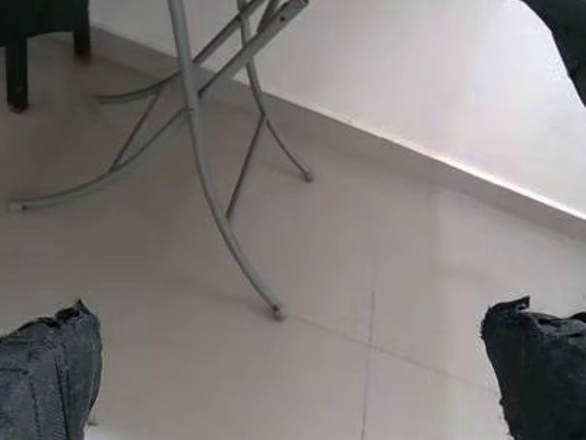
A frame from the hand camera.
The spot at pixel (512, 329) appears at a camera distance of 10 cm.
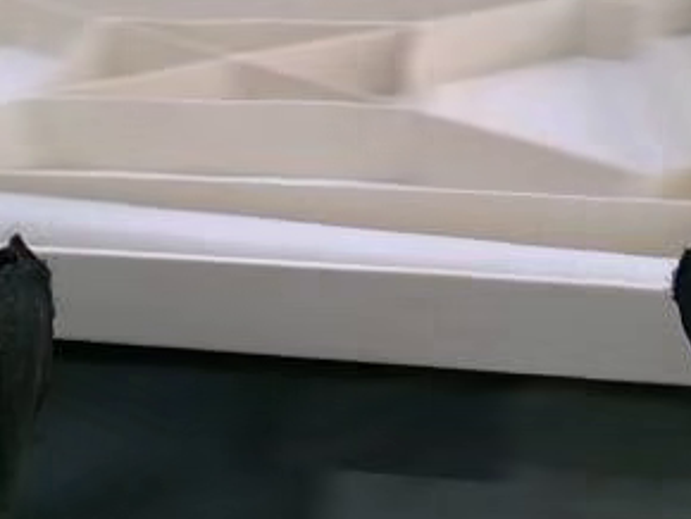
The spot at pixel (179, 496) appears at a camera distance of 26 cm.
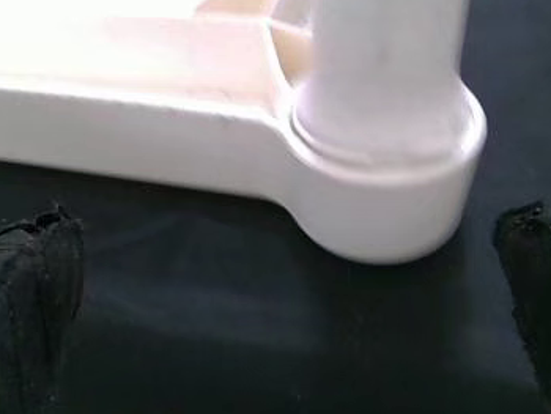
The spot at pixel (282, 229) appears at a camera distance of 19 cm.
